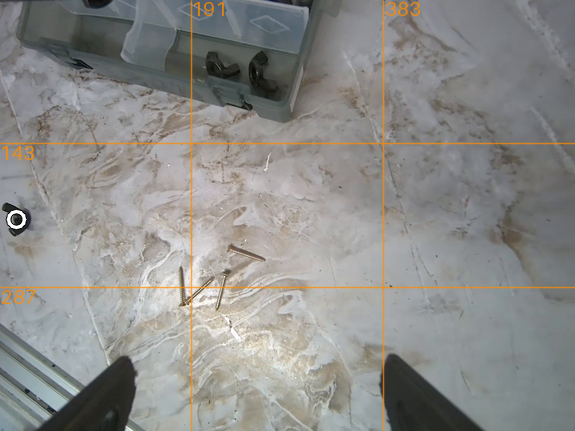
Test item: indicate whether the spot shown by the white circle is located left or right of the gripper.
left

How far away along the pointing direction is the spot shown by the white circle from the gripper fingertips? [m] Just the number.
0.227

